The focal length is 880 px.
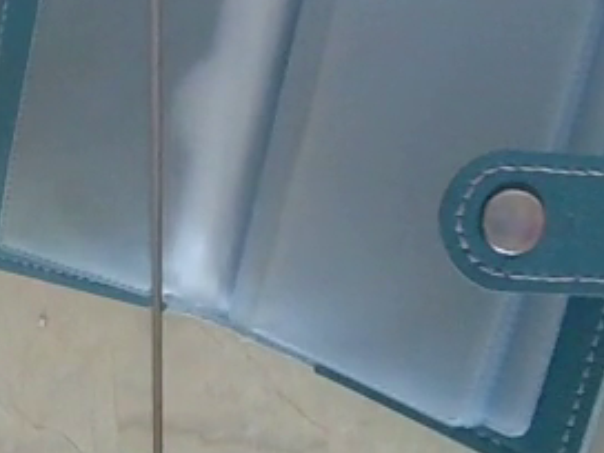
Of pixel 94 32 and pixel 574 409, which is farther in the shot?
pixel 94 32

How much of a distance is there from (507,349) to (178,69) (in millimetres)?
93

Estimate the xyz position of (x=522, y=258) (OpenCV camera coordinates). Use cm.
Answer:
(3.2, 0.5, 13.9)

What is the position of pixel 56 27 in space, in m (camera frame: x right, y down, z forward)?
(-0.059, -0.048, 0.202)

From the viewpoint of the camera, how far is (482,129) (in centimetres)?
17.3

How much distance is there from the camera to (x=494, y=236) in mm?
138

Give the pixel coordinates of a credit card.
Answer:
(156, 209)

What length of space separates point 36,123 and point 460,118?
9.9 cm

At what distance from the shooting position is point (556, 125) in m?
0.166

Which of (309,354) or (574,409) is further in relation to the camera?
(309,354)

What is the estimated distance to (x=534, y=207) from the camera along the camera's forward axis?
13.9cm

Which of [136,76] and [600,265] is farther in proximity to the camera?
[136,76]

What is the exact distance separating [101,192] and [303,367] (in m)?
0.063

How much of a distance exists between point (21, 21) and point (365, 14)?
0.083m

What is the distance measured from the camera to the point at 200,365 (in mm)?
221

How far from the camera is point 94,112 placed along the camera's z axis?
0.667 feet

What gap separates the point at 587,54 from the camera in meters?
0.163

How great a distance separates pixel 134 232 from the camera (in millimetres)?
205
